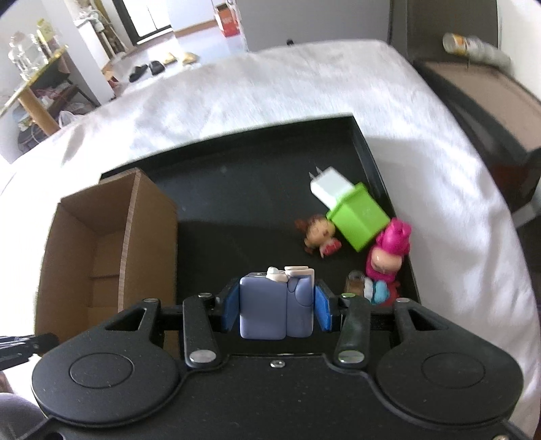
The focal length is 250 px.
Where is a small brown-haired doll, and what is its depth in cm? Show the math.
Pixel: (320, 231)
Opposite edges: (311, 216), (327, 256)
Apparent size = sqrt((327 - 311)^2 + (256 - 216)^2) = 43 px
Real size ≈ 4.4 cm
Distance from the camera = focal length * real size / apparent size = 250 * 4.4 / 43 = 25.6 cm
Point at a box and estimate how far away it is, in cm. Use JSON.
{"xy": [111, 242], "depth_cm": 29.2}
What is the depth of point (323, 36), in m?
1.21
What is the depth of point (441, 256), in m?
0.23
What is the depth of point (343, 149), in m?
0.33
